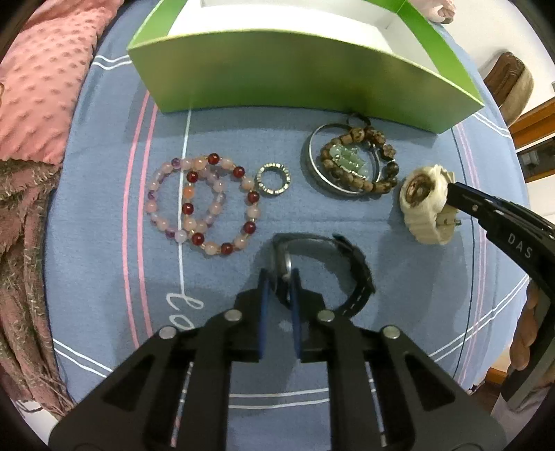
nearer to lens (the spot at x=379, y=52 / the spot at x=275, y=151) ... the spot at x=379, y=52
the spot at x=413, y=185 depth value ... 138 millimetres
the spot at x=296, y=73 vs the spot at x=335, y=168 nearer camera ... the spot at x=296, y=73
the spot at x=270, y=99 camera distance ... 139 millimetres
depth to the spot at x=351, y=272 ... 138 millimetres
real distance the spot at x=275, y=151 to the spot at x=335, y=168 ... 44 millimetres
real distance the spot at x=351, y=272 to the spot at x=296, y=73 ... 137 millimetres
